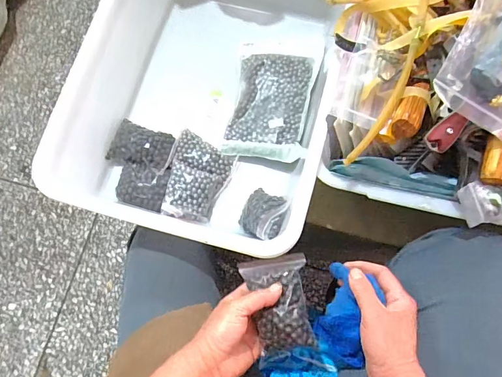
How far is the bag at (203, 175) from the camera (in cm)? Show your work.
Opposite edges: (202, 138), (174, 217)
Physical size ~ 12.8 cm
Size in the image = sqrt((202 - 174)**2 + (217 - 138)**2) = 84 px
Focal length ~ 380 px
Depth = focal length * physical size / size in the image = 380 * 12.8 / 84 = 57.9 cm
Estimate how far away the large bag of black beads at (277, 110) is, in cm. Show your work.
Opposite edges: (283, 43), (261, 158)
Physical size ~ 18.9 cm
Size in the image = sqrt((283 - 261)**2 + (158 - 43)**2) = 117 px
Depth = focal length * physical size / size in the image = 380 * 18.9 / 117 = 61.4 cm
